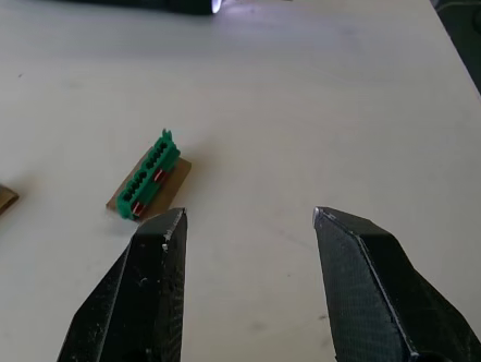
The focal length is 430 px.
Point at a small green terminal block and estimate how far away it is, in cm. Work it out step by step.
Location: (159, 163)
Edges: (122, 216), (173, 142)
Size in pixels = √((173 − 122)² + (216 − 142)²) = 90 px
Actual size ≈ 4.6 cm
Distance = focal length × actual size / size in pixels = 430 × 4.6 / 90 = 22.0 cm
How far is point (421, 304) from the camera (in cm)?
6.3
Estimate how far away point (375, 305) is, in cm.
6.6
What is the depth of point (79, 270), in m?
0.194
